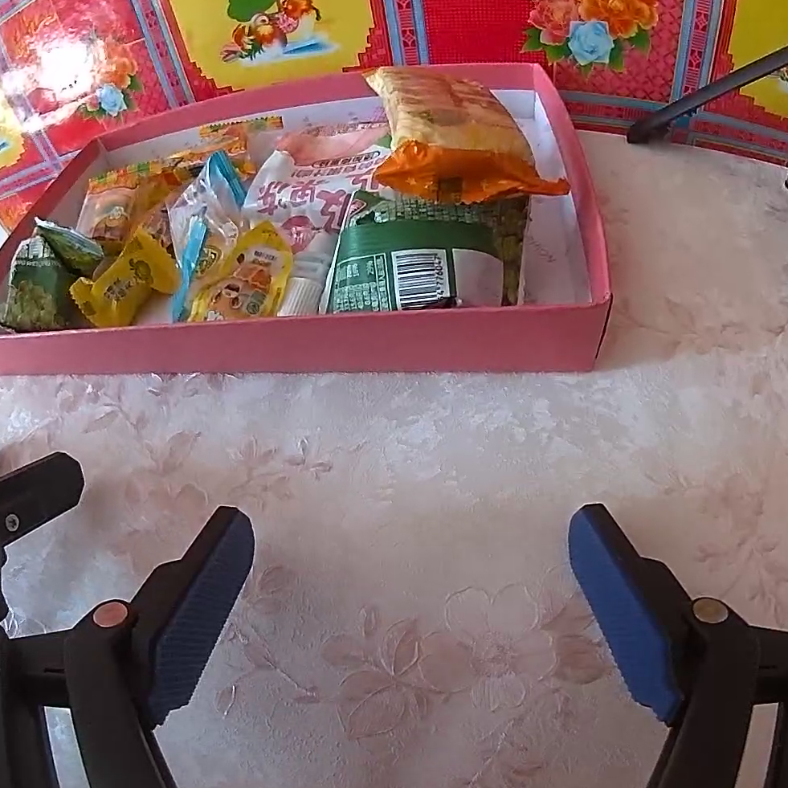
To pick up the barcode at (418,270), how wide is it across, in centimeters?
1.4 cm

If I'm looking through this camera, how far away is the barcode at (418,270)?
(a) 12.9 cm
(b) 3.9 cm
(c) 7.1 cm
a

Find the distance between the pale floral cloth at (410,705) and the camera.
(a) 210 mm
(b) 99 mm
b

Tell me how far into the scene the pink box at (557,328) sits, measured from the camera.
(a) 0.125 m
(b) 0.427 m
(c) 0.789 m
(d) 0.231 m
a

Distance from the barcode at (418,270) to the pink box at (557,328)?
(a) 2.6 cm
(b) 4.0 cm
b

